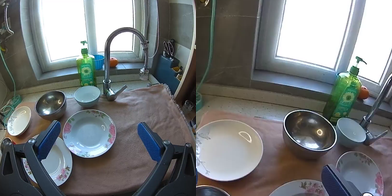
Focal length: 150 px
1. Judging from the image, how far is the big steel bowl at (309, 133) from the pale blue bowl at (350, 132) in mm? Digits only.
165
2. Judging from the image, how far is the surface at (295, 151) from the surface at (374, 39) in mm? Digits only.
704
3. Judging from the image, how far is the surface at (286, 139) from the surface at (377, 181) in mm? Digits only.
305
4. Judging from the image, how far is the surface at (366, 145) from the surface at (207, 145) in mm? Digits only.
518
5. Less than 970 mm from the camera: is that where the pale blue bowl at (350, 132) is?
Yes.
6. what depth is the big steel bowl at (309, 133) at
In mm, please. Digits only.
404
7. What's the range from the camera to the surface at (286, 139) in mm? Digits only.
335
